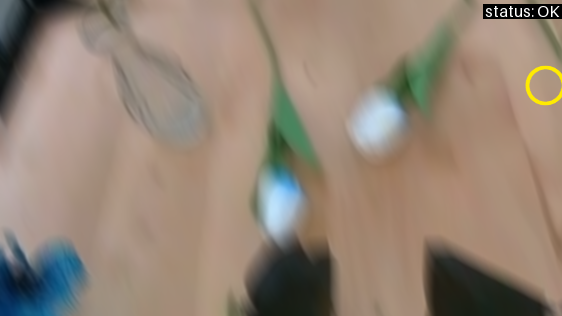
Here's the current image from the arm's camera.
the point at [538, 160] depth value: 31.1 cm
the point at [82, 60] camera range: 55.7 cm
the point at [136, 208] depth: 40.8 cm
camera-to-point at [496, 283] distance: 8.0 cm
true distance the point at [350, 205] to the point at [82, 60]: 36.7 cm
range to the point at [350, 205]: 34.1 cm
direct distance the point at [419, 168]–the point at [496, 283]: 26.7 cm
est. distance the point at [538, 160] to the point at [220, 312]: 23.9 cm
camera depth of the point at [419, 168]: 33.9 cm
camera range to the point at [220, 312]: 32.8 cm
